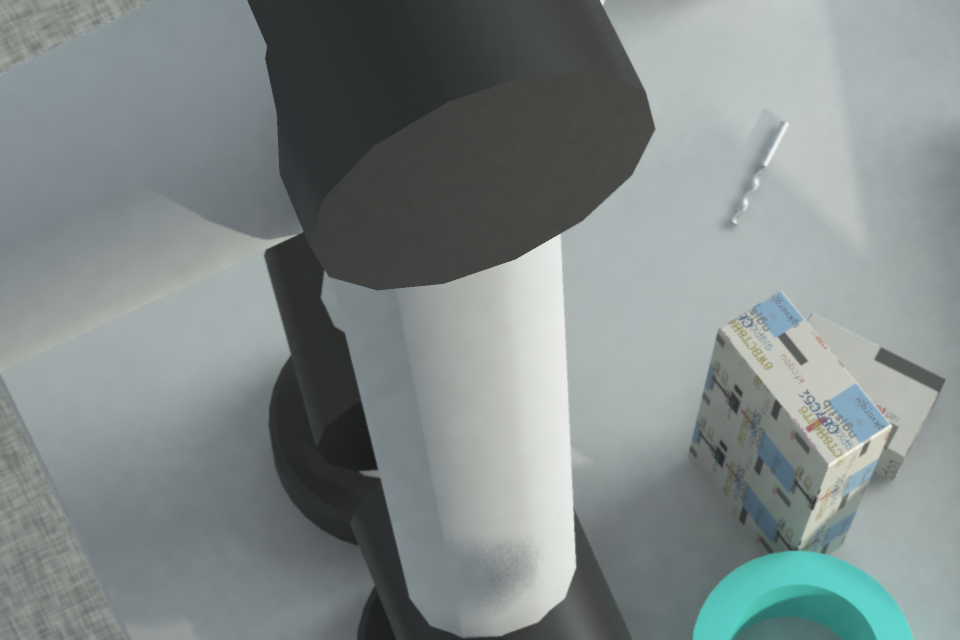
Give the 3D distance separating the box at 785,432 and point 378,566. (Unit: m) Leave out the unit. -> 0.20
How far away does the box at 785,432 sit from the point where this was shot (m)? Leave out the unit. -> 1.15
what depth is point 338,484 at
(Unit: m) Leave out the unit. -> 1.24
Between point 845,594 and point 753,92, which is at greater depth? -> point 753,92
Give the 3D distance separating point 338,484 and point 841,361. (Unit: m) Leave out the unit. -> 0.28
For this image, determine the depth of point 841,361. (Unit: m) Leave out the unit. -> 1.28
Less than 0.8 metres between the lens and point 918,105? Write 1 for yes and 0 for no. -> 0
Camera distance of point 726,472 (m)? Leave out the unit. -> 1.25
